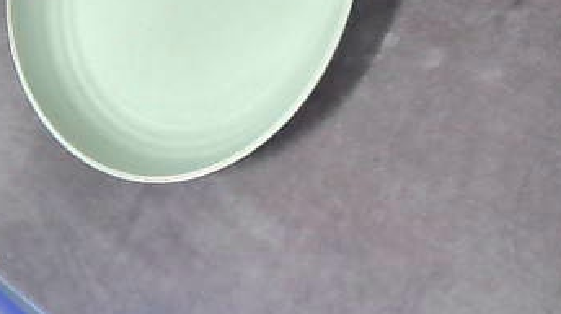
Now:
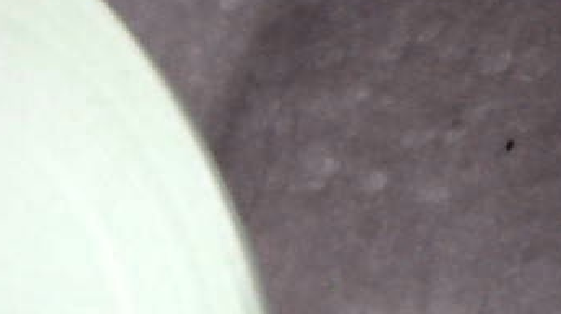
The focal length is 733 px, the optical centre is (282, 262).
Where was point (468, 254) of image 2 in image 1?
[515, 135]
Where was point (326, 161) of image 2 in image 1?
[385, 35]
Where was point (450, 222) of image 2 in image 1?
[501, 101]
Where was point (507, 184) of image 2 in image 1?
out of view
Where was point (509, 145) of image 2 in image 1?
out of view
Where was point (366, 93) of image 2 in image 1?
out of view
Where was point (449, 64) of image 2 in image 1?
out of view
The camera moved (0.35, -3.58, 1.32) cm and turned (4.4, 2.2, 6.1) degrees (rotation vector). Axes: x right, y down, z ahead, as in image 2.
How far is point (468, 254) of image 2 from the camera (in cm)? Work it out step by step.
Match in image 1: (515, 135)
Lens distortion: small
Corrected for the turn = (515, 135) rotated by (-4.4, -2.2, -6.1) degrees = (471, 171)
Shift in y = 171 - 254 = -83 px
Pixels from centre = 171 - 262 = -91 px
Depth = (focal length · move down - pixels from centre · move ahead) / shift = (733 · (-3.58) - (-91) · 1.32) / (-83) = (-2624.14 - (-120.12)) / (-83) = -2504.02 / (-83) = 30.2 cm
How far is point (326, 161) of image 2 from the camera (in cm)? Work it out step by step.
Match in image 1: (385, 35)
Lens distortion: small
Corrected for the turn = (385, 35) rotated by (-4.4, -2.2, -6.1) degrees = (334, 88)
Shift in y = 88 - 161 = -73 px
Pixels from centre = 88 - 262 = -174 px
Depth = (focal length · move down - pixels from centre · move ahead) / shift = (733 · (-3.58) - (-174) · 1.32) / (-73) = (-2624.14 - (-229.68)) / (-73) = -2394.46 / (-73) = 32.8 cm
